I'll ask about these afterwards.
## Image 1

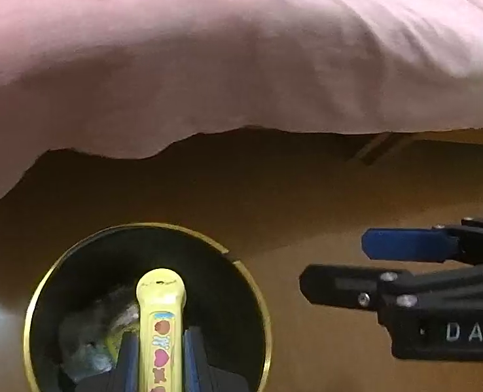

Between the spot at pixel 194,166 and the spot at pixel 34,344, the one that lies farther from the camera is the spot at pixel 194,166.
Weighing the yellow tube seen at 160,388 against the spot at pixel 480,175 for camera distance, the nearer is the yellow tube seen at 160,388.
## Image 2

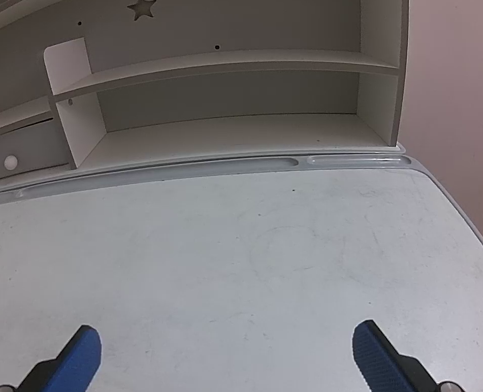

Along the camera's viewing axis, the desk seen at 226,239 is 28.6 centimetres out.
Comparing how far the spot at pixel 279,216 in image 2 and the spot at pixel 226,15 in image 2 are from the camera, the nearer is the spot at pixel 279,216 in image 2.
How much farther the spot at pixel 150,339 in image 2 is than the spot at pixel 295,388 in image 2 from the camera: 3.6 centimetres.
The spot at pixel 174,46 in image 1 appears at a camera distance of 31.2 centimetres.
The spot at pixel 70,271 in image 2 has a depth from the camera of 26.1 centimetres.
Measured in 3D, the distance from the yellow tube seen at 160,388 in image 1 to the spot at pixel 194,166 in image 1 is 65.4 centimetres.
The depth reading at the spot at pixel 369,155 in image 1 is 93.6 centimetres.
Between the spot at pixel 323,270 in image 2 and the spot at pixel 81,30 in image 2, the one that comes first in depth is the spot at pixel 323,270 in image 2.
